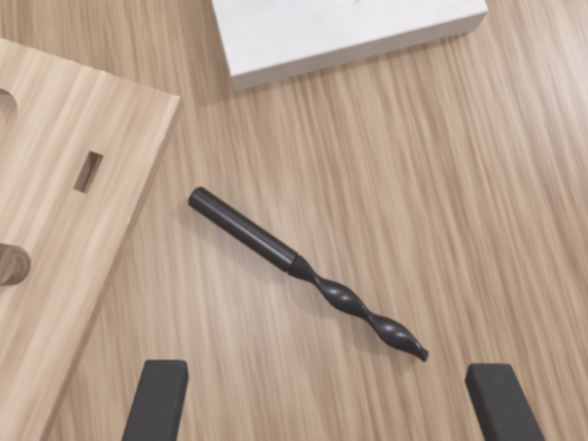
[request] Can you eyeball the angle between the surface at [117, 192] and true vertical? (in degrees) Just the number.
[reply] 90
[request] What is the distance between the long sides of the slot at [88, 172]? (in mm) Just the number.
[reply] 5
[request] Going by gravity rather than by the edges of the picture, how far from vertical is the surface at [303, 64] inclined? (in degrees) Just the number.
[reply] 0
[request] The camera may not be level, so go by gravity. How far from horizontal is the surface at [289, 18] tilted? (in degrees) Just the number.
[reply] 0
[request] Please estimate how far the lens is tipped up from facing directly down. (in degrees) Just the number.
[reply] 8
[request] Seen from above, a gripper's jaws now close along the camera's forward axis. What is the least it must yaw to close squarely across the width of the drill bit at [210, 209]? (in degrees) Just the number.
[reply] 35
